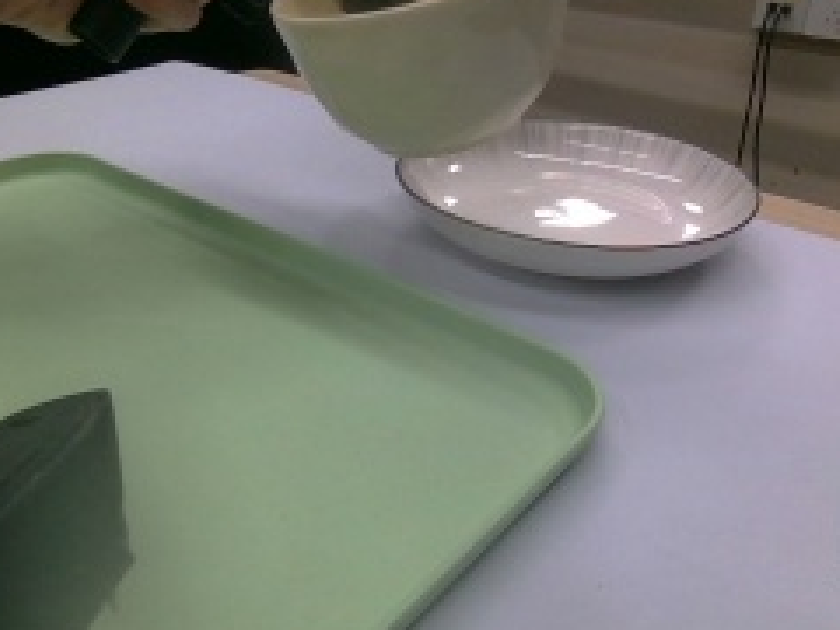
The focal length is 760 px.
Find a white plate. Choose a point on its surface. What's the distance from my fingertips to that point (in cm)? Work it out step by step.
Where the fingertips would meet: at (475, 411), depth: about 11.2 cm
White plate: at (579, 201), depth: about 42.4 cm
Ahead = object depth - fingertip depth = 42.4 - 11.2 = 31.2 cm
Right of the fingertips: about 8.3 cm
Down from the fingertips: about -9.9 cm
Total distance = sqrt(ahead^2 + right^2 + down^2) = sqrt(31.2^2 + 8.3^2 + (-9.9)^2) = 33.8 cm
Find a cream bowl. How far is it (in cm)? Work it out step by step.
Pixel: (425, 71)
Opposite edges: (288, 50), (554, 50)
Span in the image = 554 - 288 = 266 px
Actual span: about 10.2 cm
Distance = focal length * actual span / span in the image = 760 * 10.2 / 266 = 29.1 cm
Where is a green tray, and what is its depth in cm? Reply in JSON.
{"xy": [351, 428], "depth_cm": 25.8}
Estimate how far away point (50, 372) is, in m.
0.281
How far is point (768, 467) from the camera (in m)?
0.250
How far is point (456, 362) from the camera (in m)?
0.291
